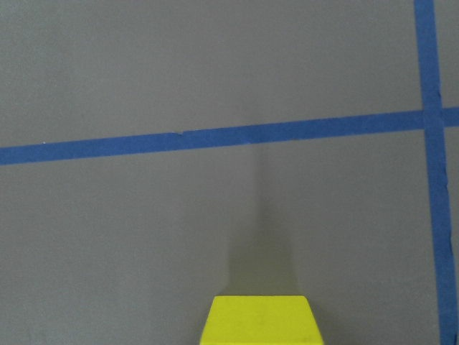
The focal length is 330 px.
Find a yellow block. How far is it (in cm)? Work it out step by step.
Position in the image: (239, 320)
Endpoints: (207, 320), (314, 320)
Size in the image = 314 − 207 = 107 px
True size ≈ 4.8 cm
Depth = focal length × true size ÷ size in the image = 330 × 4.8 ÷ 107 = 14.8 cm
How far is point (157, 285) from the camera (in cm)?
18.5
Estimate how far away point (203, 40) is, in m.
0.181
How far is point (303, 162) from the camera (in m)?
0.178
